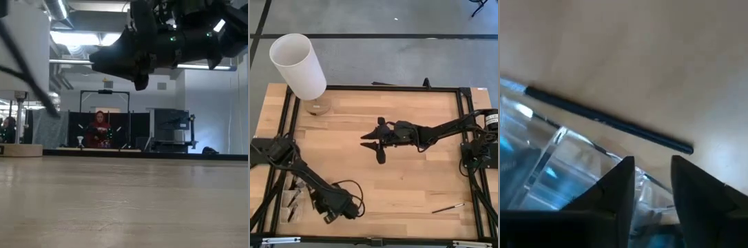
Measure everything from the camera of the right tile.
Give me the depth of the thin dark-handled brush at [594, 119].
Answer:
12.7 cm.
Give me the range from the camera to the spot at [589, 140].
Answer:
14.4 cm.
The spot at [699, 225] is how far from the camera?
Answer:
7.6 cm.
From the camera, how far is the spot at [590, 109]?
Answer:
12.2 cm.
